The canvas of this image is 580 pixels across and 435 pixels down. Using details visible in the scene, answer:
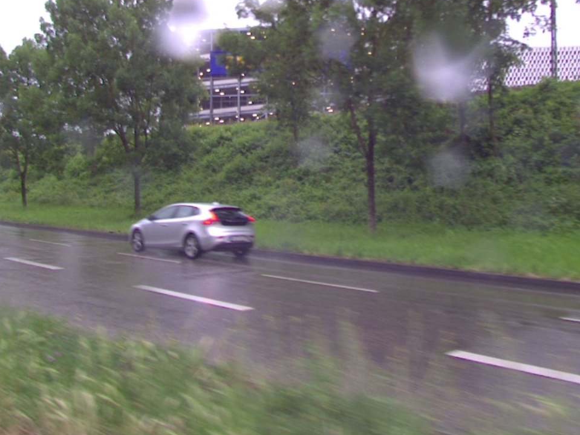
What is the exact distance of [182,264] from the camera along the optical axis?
48.6ft

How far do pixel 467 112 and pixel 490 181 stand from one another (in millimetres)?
4318

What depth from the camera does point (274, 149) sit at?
35.8 m

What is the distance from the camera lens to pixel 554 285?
11.2m

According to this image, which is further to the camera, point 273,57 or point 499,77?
point 499,77

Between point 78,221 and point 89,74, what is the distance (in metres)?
9.12

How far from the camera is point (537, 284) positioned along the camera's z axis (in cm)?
1139

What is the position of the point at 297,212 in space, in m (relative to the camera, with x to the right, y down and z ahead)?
(0.34, -0.21, 25.63)

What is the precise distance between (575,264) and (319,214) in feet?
45.6

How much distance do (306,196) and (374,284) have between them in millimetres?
12941

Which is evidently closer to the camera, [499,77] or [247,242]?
[247,242]

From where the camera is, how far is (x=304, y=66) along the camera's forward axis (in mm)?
17480

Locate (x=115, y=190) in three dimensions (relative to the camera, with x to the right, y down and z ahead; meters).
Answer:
(-12.28, -1.89, 42.49)

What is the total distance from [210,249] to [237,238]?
33.1 inches

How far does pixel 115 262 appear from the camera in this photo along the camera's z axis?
14.8m

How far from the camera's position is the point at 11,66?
37801 millimetres

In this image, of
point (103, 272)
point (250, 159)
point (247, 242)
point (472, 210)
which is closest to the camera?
point (103, 272)

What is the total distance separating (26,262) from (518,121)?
2023cm

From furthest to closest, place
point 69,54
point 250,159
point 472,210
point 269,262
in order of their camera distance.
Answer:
point 250,159
point 69,54
point 472,210
point 269,262

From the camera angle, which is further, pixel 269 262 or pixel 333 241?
pixel 333 241

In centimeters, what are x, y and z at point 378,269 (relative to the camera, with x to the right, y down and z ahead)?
(205, 116, 1399)

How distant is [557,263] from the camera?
39.8ft

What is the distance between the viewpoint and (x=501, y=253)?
14.6 meters
